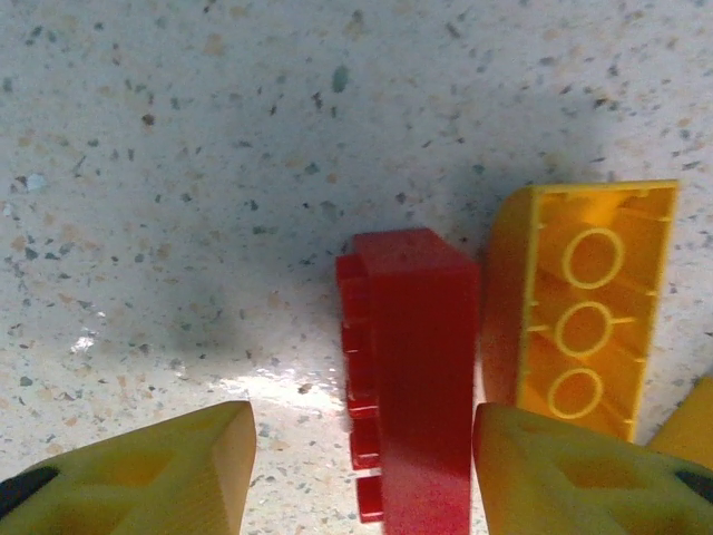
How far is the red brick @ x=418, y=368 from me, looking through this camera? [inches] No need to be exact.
3

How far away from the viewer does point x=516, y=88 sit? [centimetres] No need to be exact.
10

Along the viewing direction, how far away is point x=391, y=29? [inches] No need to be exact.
4

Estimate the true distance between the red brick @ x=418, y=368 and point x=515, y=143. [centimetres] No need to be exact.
6

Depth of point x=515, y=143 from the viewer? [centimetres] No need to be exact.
10

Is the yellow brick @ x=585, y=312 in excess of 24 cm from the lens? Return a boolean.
false

